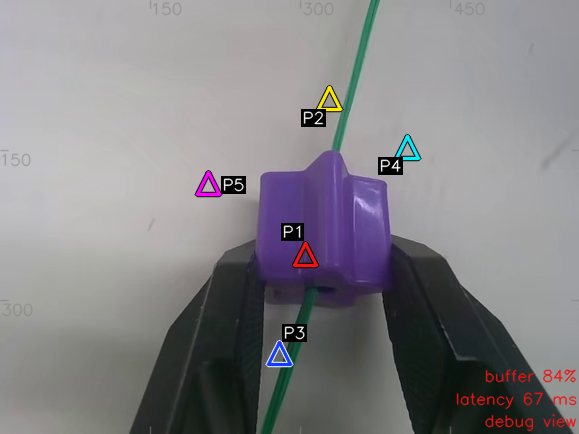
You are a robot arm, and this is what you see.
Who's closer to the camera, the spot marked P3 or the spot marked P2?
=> spot marked P3
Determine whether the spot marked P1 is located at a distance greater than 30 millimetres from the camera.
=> Yes.
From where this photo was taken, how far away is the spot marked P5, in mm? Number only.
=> 112
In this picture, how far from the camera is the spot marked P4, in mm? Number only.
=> 118
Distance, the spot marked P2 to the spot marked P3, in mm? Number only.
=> 83
